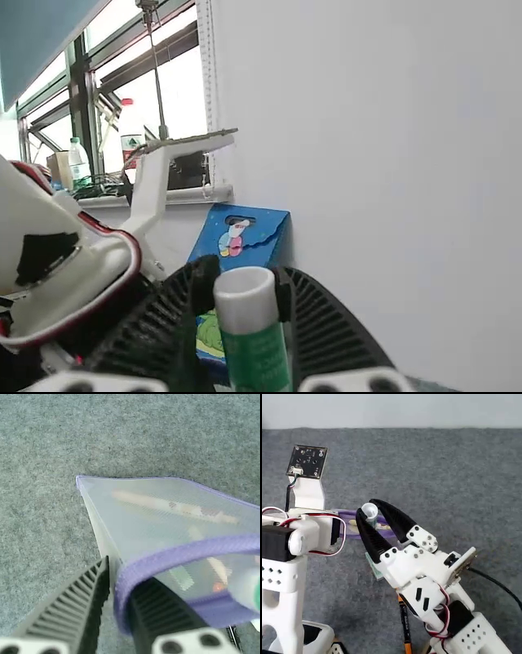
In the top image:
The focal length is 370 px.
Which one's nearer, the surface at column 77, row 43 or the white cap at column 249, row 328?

The white cap at column 249, row 328.

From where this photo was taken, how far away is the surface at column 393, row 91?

481 mm.

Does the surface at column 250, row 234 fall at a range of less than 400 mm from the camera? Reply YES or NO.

NO.

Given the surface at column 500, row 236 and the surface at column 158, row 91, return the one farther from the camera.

The surface at column 158, row 91.

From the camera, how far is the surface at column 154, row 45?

1205 mm.

